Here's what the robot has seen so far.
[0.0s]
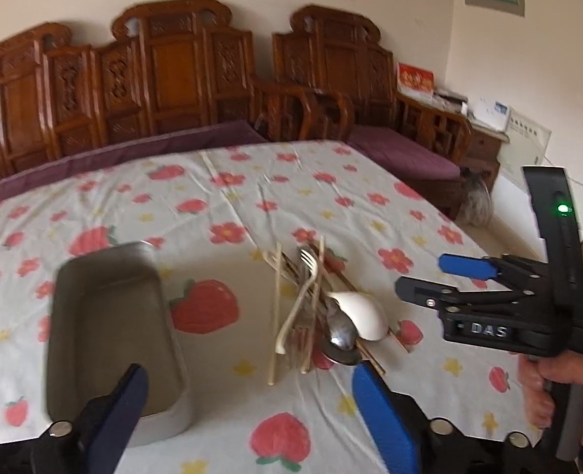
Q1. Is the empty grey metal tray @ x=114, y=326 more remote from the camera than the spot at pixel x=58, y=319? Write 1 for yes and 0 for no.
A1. 1

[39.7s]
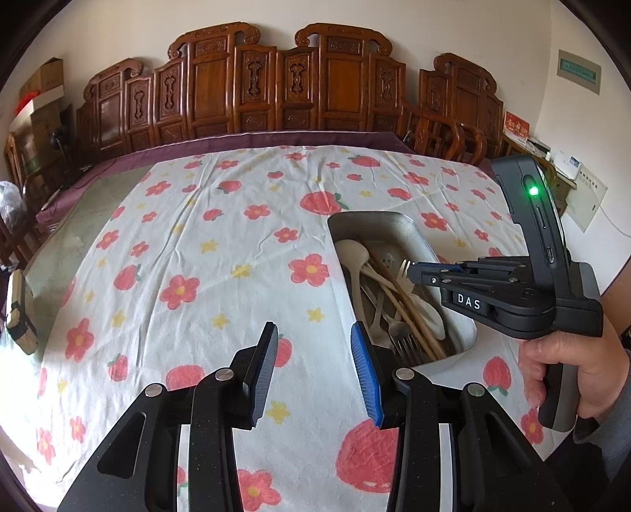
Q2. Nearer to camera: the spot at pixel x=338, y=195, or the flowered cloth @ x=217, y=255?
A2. the flowered cloth @ x=217, y=255

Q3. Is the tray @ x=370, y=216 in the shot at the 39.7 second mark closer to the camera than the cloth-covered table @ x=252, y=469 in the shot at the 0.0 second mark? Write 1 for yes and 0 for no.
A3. 0

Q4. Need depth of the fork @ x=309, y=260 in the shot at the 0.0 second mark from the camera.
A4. approximately 381 mm

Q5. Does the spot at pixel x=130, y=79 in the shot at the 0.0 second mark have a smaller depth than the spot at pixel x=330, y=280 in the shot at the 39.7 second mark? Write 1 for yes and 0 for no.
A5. 0

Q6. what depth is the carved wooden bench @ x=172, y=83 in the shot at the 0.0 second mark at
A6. approximately 1109 mm

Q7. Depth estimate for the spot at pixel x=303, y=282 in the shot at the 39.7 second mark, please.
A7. approximately 294 mm

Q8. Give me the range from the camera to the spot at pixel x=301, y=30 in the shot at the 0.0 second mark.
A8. approximately 1233 mm

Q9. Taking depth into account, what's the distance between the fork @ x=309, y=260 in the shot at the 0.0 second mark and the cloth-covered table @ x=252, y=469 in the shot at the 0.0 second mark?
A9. approximately 253 mm

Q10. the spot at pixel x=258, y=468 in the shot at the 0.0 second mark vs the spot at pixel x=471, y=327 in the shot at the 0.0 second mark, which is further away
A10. the spot at pixel x=258, y=468 in the shot at the 0.0 second mark

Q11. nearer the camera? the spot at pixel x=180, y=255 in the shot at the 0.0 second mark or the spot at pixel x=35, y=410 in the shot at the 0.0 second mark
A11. the spot at pixel x=35, y=410 in the shot at the 0.0 second mark

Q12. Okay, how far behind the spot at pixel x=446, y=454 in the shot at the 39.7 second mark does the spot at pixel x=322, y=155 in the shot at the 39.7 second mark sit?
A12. approximately 421 mm

